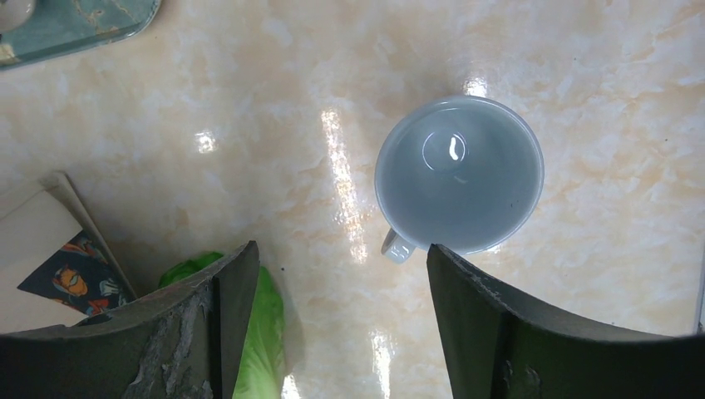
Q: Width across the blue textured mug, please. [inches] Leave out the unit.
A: 3.3
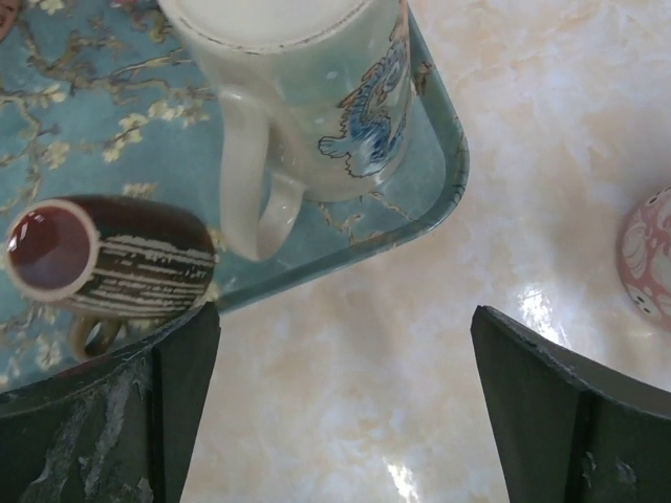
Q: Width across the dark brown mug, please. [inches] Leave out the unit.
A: 3.6
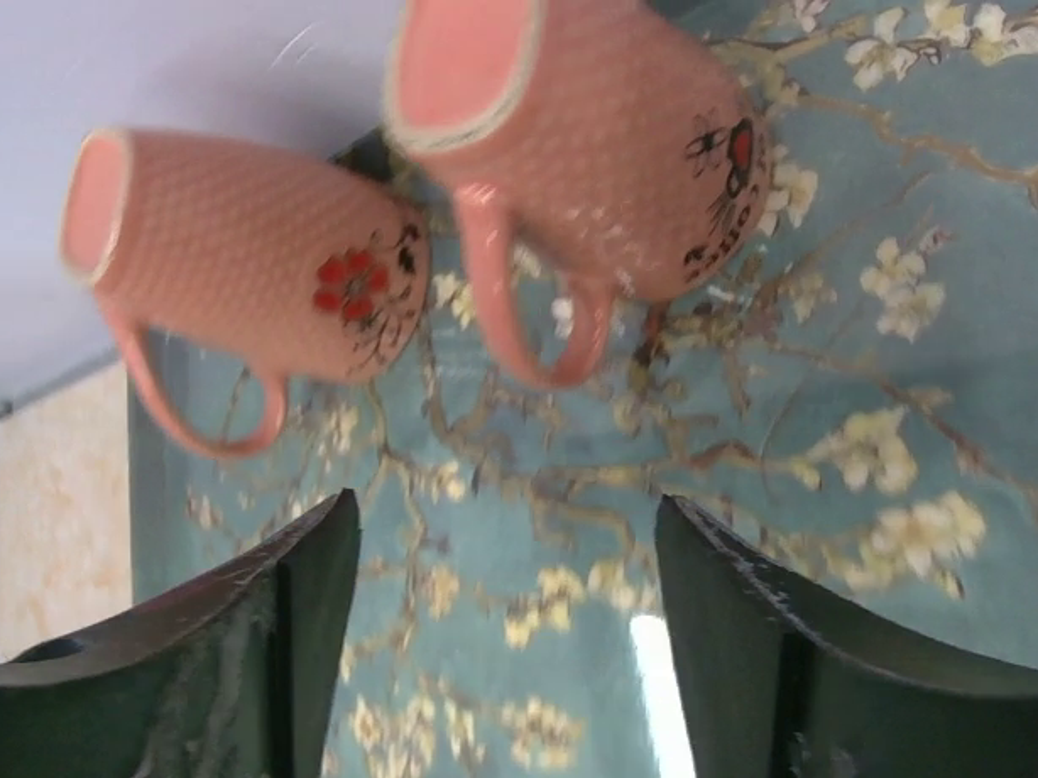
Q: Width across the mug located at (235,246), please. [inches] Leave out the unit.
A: 4.4
